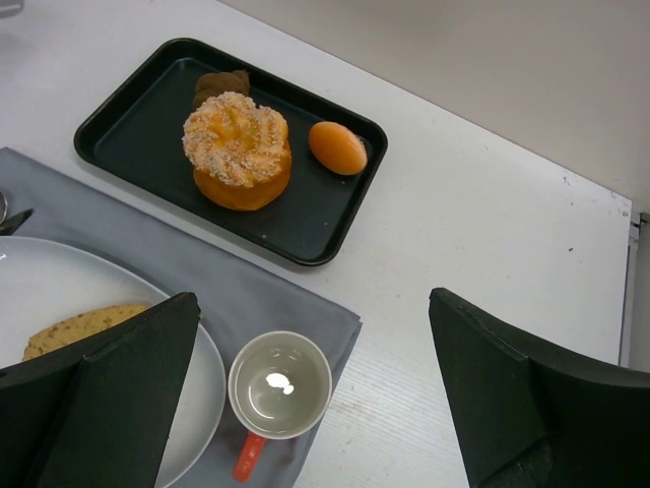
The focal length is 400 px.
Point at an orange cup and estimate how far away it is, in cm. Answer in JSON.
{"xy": [279, 384], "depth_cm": 35.2}
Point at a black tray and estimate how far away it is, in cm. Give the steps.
Position in the image: (132, 132)
Edges: (118, 88), (359, 205)
Size in pixels = √((359 - 118)² + (205 - 88)²) = 268 px
Physical size ≈ 34.1 cm
Distance from the camera = focal length · physical size / size in pixels = 400 · 34.1 / 268 = 50.9 cm
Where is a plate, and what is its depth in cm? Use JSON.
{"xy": [60, 269], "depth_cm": 40.0}
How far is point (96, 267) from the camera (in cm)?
39.8
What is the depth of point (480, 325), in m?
0.100
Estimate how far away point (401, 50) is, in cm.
57.1
